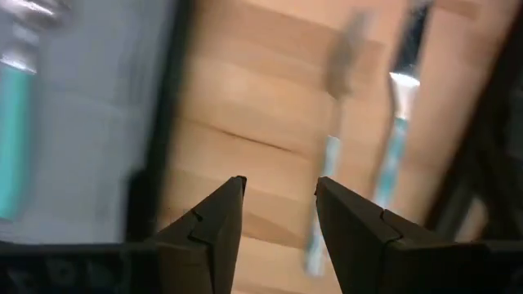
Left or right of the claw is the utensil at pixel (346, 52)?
right
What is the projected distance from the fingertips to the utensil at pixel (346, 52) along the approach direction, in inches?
4.3
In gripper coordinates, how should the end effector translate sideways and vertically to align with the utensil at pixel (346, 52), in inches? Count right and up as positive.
[2.0, 2.1]
